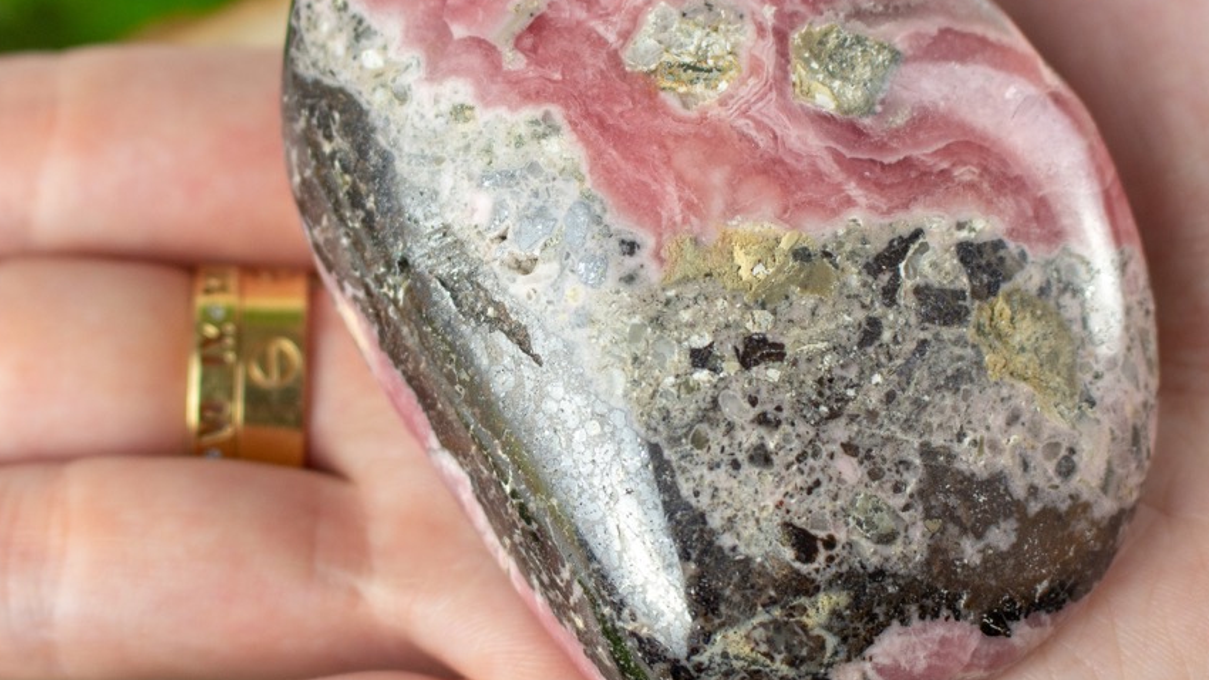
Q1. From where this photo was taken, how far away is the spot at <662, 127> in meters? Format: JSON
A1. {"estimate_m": 0.205}

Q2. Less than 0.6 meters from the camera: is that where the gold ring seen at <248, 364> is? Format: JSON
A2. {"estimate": true}

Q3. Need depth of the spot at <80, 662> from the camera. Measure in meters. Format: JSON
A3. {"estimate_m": 0.226}

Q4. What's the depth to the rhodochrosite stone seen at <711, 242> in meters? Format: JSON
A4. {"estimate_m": 0.202}

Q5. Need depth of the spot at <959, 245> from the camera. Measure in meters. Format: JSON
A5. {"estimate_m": 0.204}

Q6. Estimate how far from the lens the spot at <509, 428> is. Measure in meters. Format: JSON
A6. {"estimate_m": 0.204}

